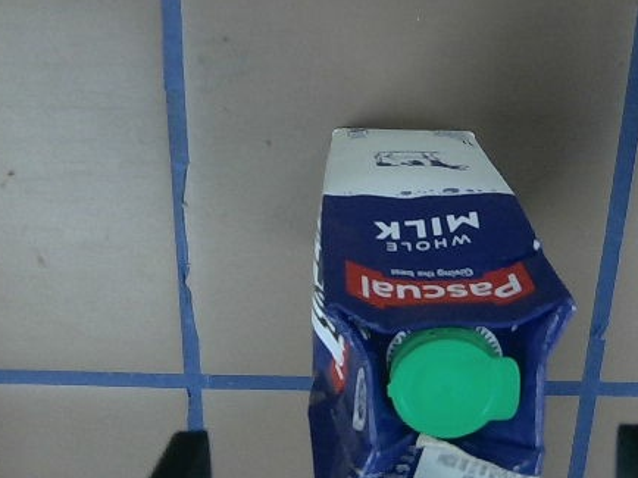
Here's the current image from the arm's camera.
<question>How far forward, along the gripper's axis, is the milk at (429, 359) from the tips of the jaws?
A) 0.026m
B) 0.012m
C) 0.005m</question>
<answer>A) 0.026m</answer>
